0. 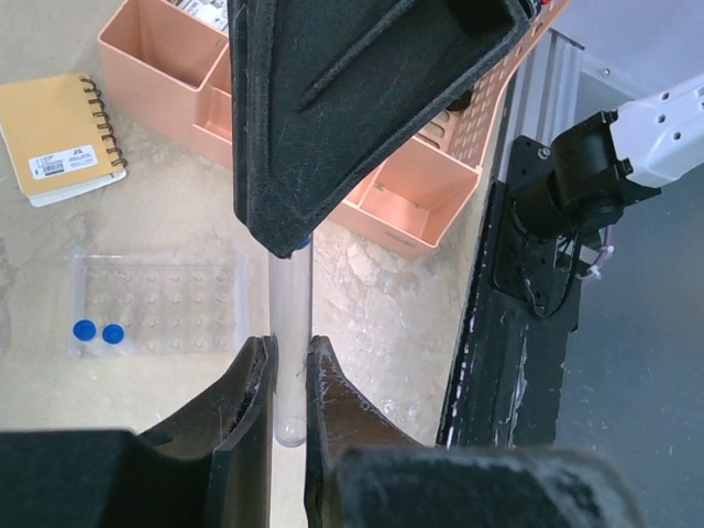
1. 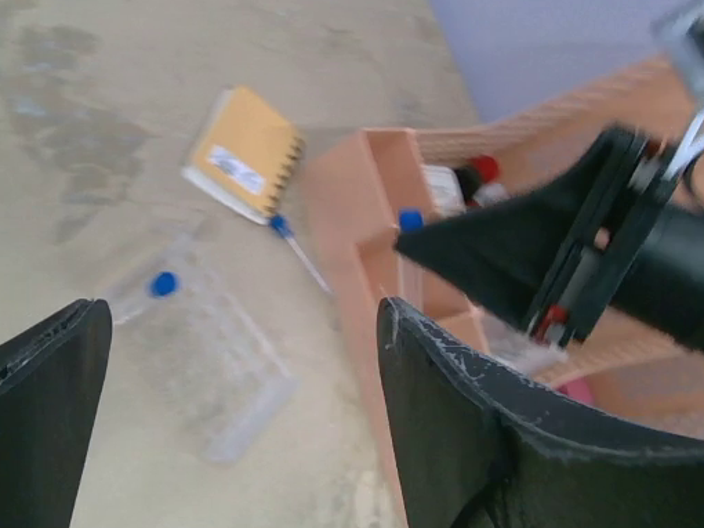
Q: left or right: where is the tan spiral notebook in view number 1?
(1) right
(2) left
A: (2)
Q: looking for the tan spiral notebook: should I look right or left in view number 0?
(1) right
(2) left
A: (2)
